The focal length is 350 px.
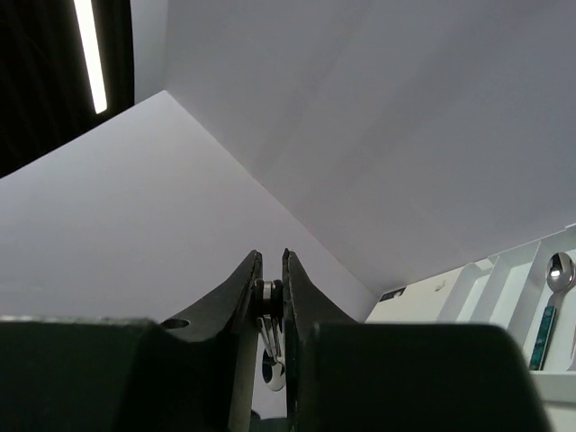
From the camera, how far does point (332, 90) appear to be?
0.721m

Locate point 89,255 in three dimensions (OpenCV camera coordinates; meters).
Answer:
(-0.489, 0.083, 0.861)

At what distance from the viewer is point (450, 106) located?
0.588 metres

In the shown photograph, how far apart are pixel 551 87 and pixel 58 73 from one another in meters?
3.111

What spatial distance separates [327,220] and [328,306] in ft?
3.034

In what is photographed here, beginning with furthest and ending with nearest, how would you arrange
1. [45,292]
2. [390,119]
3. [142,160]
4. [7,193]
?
[142,160] → [7,193] → [45,292] → [390,119]

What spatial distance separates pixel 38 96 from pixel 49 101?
10.7cm

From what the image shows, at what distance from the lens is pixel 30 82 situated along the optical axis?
2483mm

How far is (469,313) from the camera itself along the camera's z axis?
624 mm

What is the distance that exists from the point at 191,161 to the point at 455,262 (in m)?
0.767

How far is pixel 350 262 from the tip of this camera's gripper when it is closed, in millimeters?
939

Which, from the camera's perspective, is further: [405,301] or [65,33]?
[65,33]

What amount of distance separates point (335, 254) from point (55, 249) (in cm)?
74.8

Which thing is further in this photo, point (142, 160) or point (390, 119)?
point (142, 160)

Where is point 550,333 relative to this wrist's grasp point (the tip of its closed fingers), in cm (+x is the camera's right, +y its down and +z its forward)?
(34.0, 12.6, 29.4)

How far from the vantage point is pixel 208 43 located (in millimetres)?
872

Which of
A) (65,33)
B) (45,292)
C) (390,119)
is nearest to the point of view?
(390,119)

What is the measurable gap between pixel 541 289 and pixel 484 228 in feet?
0.627

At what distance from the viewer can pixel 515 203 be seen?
0.620 metres

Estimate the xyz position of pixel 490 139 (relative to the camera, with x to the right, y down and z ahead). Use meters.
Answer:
(0.336, -0.136, 0.579)

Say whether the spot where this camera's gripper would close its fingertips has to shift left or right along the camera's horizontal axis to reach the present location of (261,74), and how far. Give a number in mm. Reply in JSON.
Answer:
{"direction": "left", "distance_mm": 56}

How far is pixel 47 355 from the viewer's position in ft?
0.104

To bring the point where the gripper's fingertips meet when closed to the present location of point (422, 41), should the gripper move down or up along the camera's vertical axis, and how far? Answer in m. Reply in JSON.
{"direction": "up", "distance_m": 0.301}

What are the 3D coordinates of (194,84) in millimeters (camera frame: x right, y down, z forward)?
(-269, -395, 1010)

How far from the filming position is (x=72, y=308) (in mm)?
806

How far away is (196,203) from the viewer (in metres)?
1.006

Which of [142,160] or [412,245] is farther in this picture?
[142,160]
